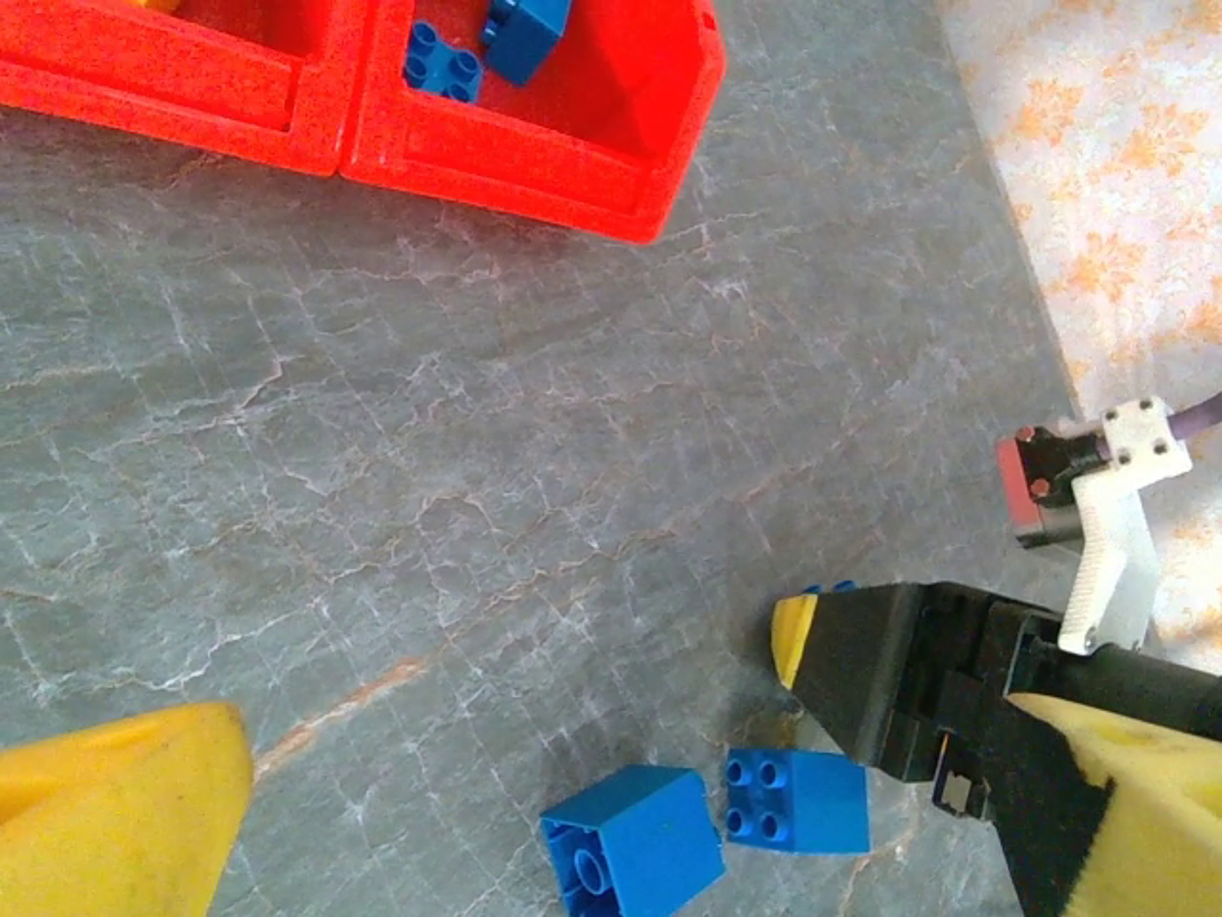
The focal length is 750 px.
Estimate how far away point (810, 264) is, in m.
0.399
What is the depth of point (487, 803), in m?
0.218
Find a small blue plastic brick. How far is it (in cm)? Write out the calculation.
Location: (634, 841)
Edges: (553, 869), (711, 821)
Size in pixels = √((711 − 553)² + (869 − 821)²) = 165 px
Physical size ≈ 4.9 cm
Distance = focal length × physical size / size in pixels = 750 × 4.9 / 165 = 22.3 cm
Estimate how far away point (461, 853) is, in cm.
21.0
